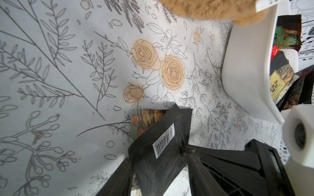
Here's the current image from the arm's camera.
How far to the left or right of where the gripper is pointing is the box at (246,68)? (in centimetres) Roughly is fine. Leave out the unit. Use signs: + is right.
12
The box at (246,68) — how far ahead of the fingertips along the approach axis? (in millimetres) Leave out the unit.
93
